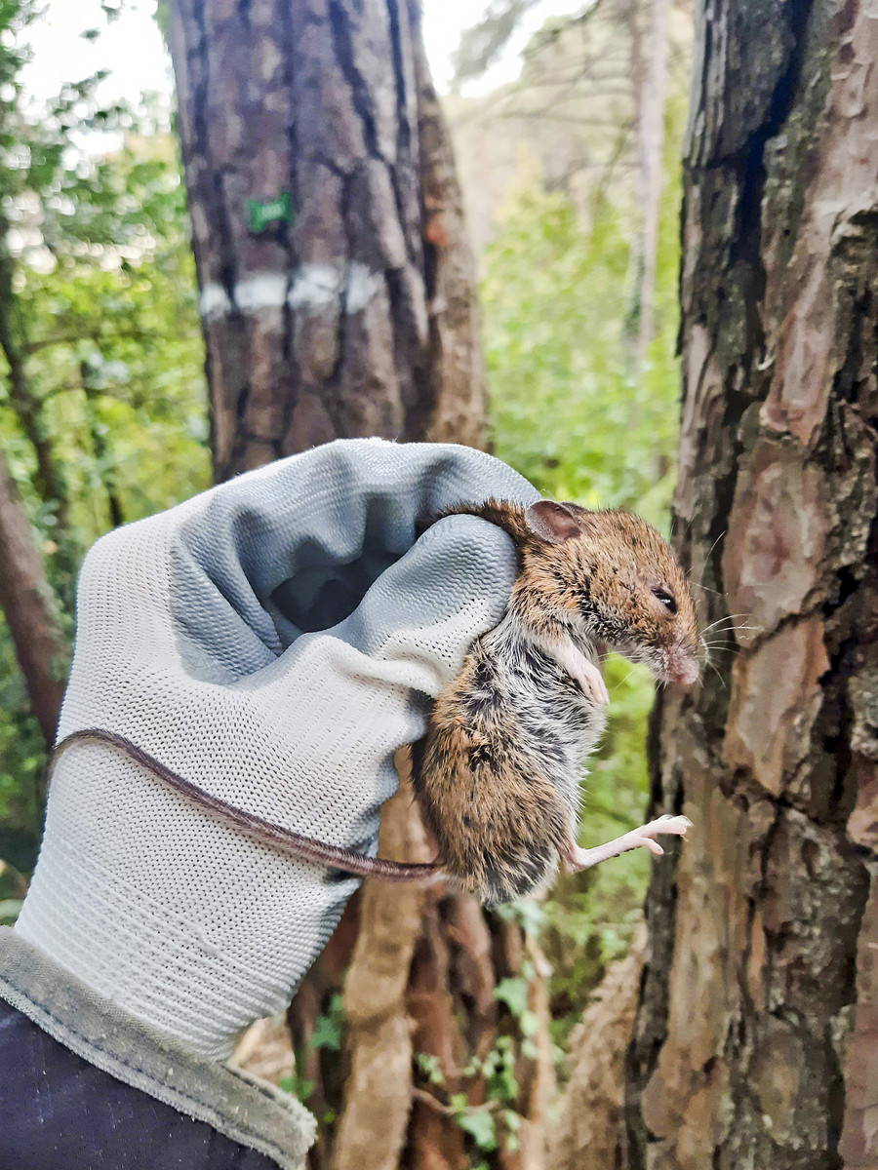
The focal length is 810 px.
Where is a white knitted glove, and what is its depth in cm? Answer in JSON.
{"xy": [254, 716], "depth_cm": 14.4}
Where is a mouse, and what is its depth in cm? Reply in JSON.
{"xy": [515, 710], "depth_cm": 15.6}
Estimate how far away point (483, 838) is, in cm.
15.0
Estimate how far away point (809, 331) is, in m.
0.16
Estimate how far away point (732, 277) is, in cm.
17.8
